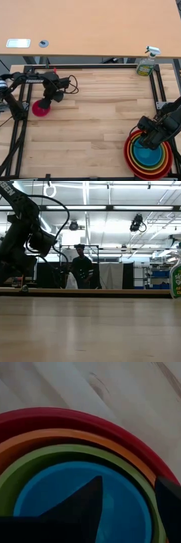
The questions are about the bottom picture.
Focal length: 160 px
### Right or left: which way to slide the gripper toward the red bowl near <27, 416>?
left

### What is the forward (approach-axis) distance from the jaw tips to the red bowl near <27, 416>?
4.5 centimeters

